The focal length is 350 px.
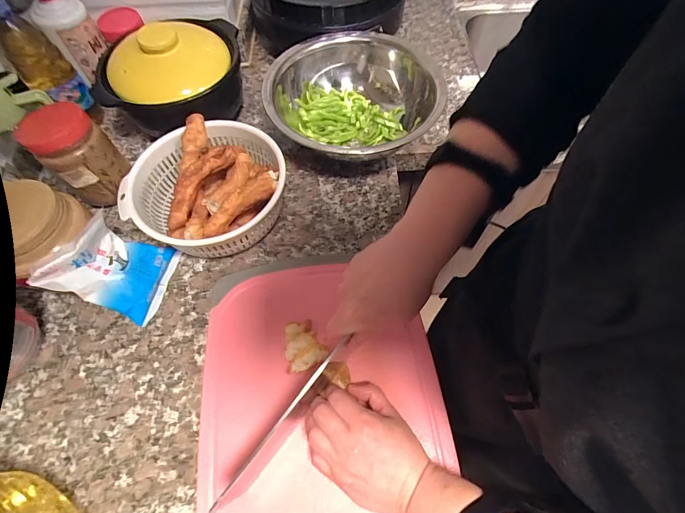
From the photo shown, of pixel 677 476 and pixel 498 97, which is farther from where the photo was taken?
pixel 498 97

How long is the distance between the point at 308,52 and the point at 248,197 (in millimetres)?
316

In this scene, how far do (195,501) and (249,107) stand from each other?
610 mm

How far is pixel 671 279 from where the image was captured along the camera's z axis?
0.132 metres

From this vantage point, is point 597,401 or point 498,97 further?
point 498,97

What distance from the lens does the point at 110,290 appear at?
1.446 ft

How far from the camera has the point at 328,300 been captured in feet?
1.535

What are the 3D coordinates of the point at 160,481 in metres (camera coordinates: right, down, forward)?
(-0.196, 0.243, 0.381)

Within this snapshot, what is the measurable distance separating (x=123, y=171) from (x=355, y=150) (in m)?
0.351

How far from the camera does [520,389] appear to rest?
28.5cm

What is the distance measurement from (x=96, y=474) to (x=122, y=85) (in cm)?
52.9

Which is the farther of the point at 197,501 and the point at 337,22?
the point at 337,22

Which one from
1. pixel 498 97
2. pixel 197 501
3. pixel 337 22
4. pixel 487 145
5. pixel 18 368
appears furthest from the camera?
pixel 337 22

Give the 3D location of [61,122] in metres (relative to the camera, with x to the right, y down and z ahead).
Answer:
(-0.363, -0.174, 0.455)

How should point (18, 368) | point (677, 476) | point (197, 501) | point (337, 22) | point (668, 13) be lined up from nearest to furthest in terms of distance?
point (677, 476) < point (668, 13) < point (197, 501) < point (18, 368) < point (337, 22)

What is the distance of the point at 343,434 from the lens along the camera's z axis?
1.056 ft

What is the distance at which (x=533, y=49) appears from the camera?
11.64 inches

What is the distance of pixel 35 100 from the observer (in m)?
0.473

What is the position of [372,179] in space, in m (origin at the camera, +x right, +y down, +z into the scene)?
(0.048, -0.125, 0.569)

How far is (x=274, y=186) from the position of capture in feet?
1.532

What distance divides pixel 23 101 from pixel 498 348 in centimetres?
64.8

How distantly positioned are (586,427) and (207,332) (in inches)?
16.07

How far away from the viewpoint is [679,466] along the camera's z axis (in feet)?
0.452
